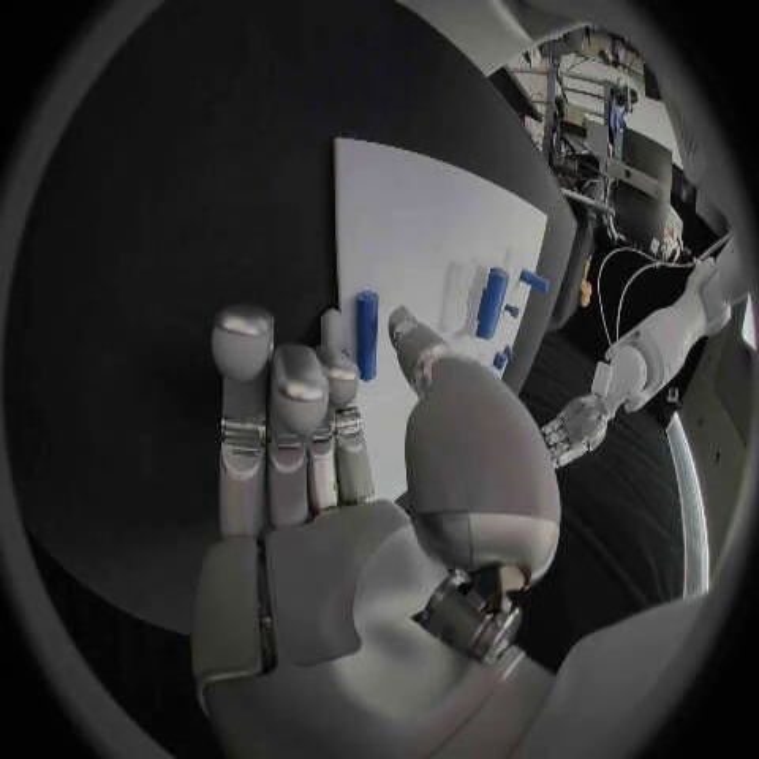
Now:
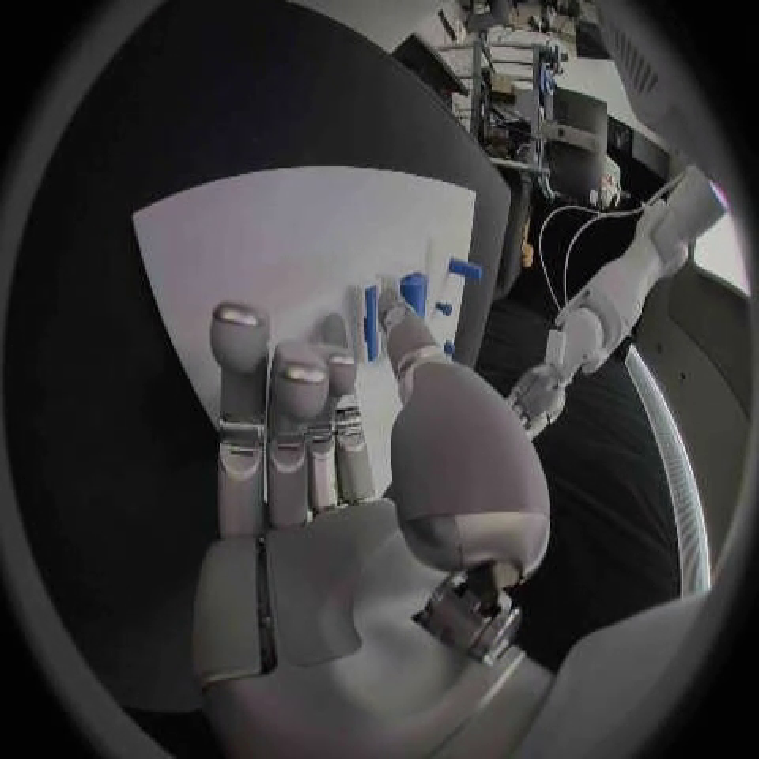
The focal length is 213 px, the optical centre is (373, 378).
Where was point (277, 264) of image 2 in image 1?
[415, 221]
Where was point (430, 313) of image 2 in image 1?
[501, 312]
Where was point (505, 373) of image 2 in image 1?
[548, 408]
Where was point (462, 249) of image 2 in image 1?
[532, 263]
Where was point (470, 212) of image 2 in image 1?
[541, 232]
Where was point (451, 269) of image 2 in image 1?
[522, 278]
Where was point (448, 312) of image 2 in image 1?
[515, 315]
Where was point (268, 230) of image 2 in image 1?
[414, 194]
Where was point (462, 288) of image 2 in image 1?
[526, 300]
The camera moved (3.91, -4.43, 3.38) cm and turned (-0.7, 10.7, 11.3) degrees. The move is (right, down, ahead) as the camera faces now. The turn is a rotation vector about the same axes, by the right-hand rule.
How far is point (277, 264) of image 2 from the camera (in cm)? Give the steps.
In image 1: (415, 221)
Lens distortion: too large to triangulate
Estimated depth ≈ 10.4 cm
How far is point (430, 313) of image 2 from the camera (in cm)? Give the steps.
In image 1: (501, 312)
Lens distortion: too large to triangulate
Estimated depth ≈ 26.5 cm
